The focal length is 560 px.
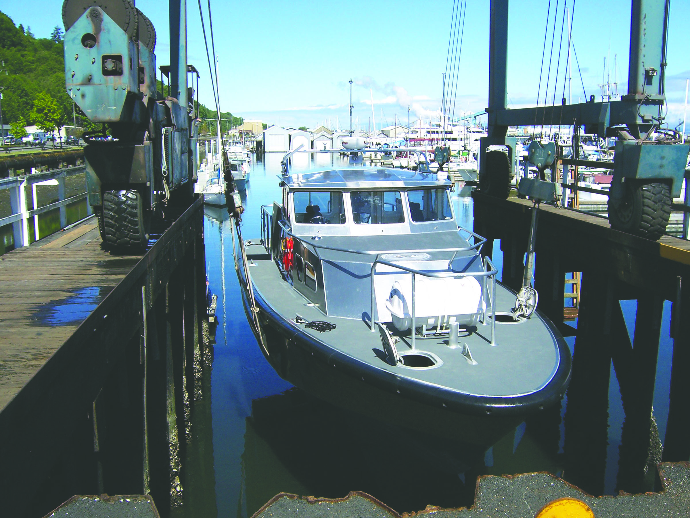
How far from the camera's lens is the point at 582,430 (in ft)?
27.5

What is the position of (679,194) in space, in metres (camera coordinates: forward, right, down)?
(7.05, 4.19, -0.81)

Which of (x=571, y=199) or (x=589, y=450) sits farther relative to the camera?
(x=571, y=199)

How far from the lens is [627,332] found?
7.56 meters

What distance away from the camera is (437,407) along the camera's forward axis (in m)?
5.20

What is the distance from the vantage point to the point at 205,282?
12570 millimetres

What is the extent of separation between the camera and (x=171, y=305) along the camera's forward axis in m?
8.75

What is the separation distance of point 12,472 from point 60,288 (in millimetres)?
2618

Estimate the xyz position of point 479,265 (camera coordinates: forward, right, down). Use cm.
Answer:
(724, 172, 9)

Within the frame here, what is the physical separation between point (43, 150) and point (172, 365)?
34716 mm

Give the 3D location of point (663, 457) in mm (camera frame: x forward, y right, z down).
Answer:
(6082, 3438, 2142)

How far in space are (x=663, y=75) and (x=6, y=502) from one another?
8395 mm

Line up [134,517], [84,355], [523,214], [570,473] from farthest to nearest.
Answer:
[523,214] > [570,473] > [84,355] > [134,517]

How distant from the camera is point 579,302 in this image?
8.48 m

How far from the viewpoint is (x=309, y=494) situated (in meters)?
7.51

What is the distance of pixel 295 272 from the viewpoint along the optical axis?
831 cm

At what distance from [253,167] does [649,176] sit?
70.6m

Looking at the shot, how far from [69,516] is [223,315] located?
13.0 meters

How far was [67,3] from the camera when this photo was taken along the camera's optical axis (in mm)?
5812

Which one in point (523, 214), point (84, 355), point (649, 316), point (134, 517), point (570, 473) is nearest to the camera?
point (134, 517)

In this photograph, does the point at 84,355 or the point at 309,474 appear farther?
the point at 309,474

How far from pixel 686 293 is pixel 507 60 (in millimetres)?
7711

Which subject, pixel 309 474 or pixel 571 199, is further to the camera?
pixel 571 199
